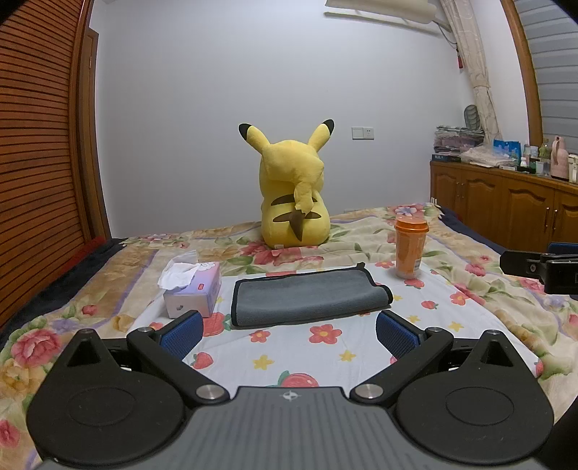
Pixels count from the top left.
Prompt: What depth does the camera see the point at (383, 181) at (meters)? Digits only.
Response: 1.910

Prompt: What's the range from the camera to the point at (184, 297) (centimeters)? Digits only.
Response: 47.0

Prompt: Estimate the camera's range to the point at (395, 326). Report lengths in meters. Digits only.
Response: 0.115

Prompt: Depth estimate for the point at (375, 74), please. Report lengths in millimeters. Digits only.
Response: 1621

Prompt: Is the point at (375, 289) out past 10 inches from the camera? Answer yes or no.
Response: Yes.

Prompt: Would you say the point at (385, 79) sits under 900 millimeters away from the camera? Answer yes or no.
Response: No.

